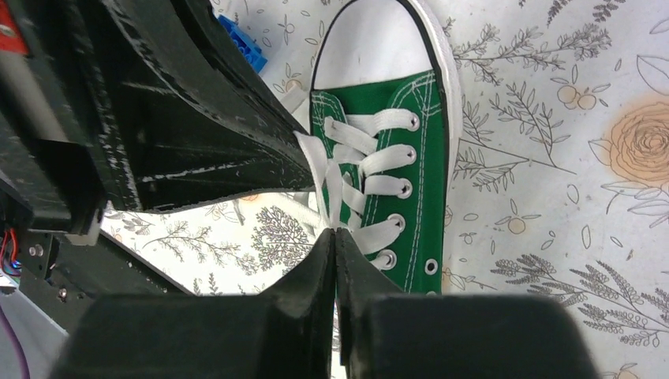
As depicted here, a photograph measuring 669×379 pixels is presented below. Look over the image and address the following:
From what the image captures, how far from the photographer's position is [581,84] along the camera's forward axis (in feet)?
0.596

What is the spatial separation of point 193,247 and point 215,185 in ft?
0.583

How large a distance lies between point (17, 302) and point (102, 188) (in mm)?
443

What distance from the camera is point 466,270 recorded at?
21.2 cm

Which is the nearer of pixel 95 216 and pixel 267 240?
pixel 95 216

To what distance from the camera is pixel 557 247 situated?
193 millimetres

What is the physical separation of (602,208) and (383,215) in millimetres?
123

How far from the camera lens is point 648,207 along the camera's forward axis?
17.5 cm

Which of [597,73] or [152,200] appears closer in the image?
[152,200]

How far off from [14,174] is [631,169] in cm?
25.6

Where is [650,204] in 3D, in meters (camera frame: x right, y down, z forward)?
(0.162, 0.006, 0.175)

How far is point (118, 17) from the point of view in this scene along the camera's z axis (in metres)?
0.069

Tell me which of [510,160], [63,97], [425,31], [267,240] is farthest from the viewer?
[267,240]

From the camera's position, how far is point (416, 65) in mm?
170

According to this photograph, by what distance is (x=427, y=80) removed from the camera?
168mm

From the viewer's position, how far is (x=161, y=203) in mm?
134

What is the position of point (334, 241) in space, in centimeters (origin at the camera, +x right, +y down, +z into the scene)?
(-0.1, 1.8, 12.5)
